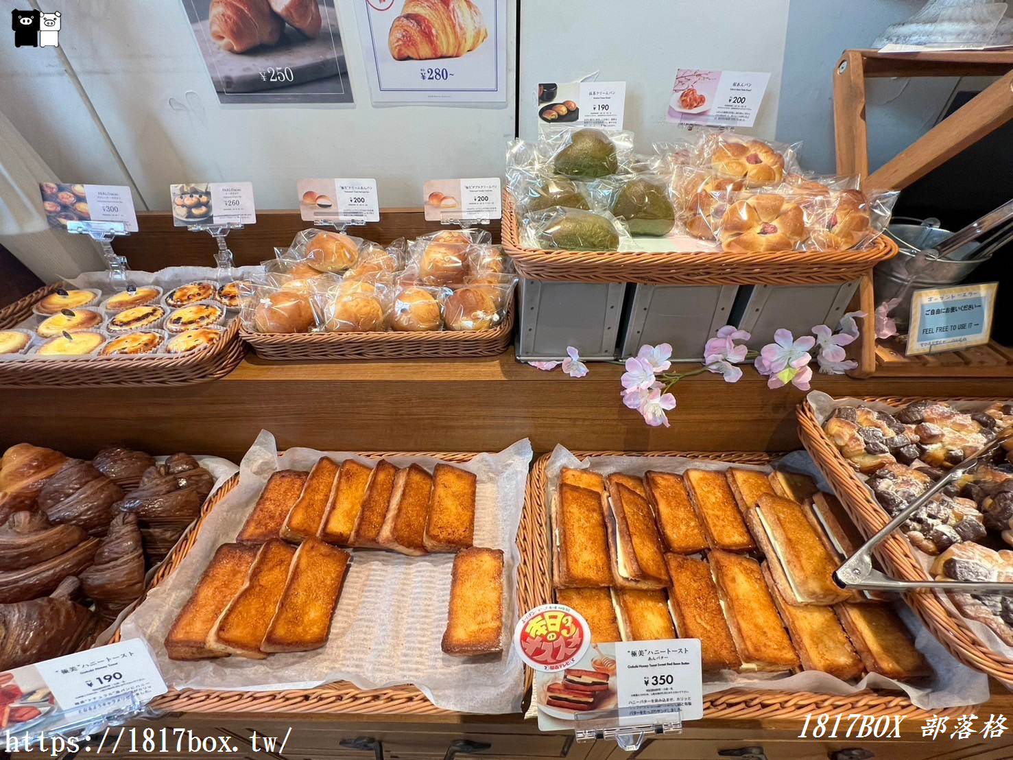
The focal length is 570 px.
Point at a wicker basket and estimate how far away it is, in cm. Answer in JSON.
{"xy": [343, 689], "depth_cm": 51.1}
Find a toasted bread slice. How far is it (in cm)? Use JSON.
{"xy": [752, 613], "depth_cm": 54.8}
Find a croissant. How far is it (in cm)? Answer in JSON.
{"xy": [116, 568], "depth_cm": 56.3}
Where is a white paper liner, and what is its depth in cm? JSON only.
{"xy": [819, 682], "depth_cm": 50.1}
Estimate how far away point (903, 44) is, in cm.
57.8
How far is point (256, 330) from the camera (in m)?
0.639
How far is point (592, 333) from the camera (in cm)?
60.1
